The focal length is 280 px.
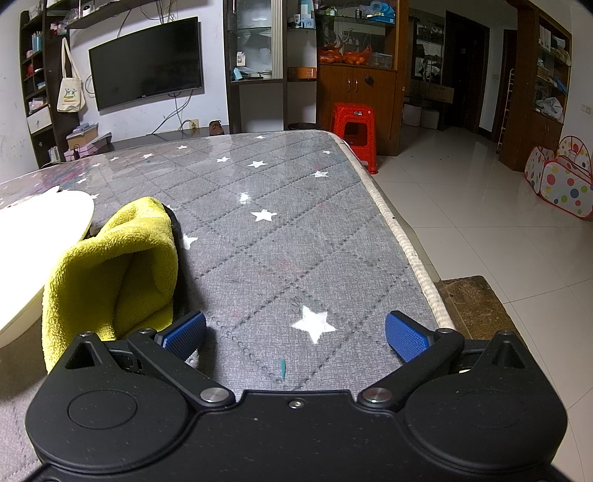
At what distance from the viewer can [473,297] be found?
51.4cm

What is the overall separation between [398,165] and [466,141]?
2.003 m

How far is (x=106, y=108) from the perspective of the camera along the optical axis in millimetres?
1850

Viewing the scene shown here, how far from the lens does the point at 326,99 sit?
2043mm

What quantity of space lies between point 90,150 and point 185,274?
2.508 m

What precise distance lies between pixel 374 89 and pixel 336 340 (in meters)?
2.422

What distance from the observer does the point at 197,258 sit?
0.686ft

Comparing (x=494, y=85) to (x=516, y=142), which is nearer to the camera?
(x=516, y=142)

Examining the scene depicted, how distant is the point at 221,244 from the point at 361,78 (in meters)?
2.316

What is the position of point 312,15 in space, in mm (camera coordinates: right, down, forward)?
(119, -1680, 1503)

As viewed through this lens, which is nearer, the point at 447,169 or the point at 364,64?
the point at 364,64

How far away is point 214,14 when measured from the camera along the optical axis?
5.051 feet

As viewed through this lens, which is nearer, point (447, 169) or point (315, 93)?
point (315, 93)

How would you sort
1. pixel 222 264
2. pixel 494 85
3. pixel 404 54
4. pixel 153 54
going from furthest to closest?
1. pixel 494 85
2. pixel 404 54
3. pixel 153 54
4. pixel 222 264

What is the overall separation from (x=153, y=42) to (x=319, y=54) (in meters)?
1.373

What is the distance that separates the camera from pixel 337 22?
71.12 inches

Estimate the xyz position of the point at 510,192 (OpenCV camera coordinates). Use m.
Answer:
(1.987, -0.503, 1.985)

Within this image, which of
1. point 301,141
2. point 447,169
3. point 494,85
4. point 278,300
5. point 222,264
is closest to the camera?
point 278,300

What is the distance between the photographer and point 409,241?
22.0 cm

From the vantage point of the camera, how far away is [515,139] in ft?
7.653

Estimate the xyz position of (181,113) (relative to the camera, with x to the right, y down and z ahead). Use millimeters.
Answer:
(-989, -1138, 2035)

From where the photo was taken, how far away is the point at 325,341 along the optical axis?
15.1 centimetres

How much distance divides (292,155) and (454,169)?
8.172ft
